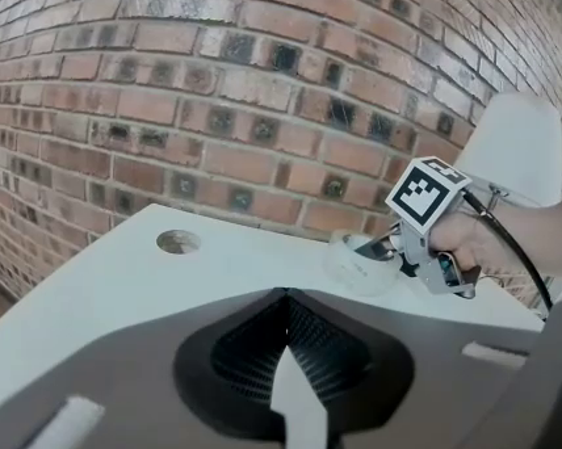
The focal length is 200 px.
Q: i need the depth for the roll located at (x=361, y=264)
(Unit: centimetres) Round it. Spell it out.
A: twenty-five centimetres
Q: Which one is more in the foreground, the point at (x=327, y=342) or the point at (x=133, y=138)?
A: the point at (x=327, y=342)
Q: From this vantage point, how far off is the point at (x=284, y=204)? (Unit: centimetres) Round it. Spell it out.
A: thirty-three centimetres
Q: When you look at this picture and think about how far things are from the camera, which would you say is nearer, the point at (x=334, y=85) or the point at (x=139, y=251)?
A: the point at (x=139, y=251)
Q: Distance from camera: which is greater, the point at (x=345, y=294) or the point at (x=374, y=166)?
A: the point at (x=374, y=166)
Q: I'd like to know the distance between the point at (x=374, y=166) and the point at (x=139, y=251). (Unit: centimetres) Round it. Spell it out.
A: thirty-eight centimetres
Q: In three-dimensional space, how far apart are the point at (x=345, y=294) and the point at (x=334, y=85)? (Unit: centimetres) Round it. Spell it out.
A: thirty-one centimetres
